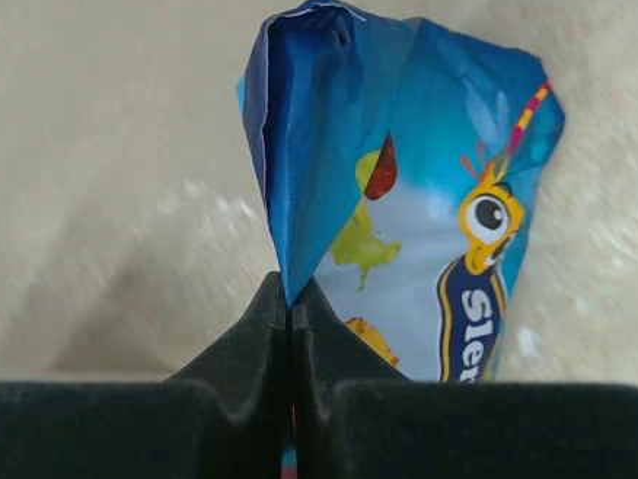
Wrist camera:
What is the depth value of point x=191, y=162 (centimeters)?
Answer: Roughly 28.2 cm
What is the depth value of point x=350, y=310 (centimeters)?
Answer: Roughly 15.9 cm
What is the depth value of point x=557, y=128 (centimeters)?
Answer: Roughly 24.4 cm
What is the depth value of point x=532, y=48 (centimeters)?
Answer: Roughly 24.2 cm
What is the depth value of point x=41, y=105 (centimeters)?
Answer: Roughly 28.8 cm
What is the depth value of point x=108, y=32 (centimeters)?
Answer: Roughly 27.3 cm
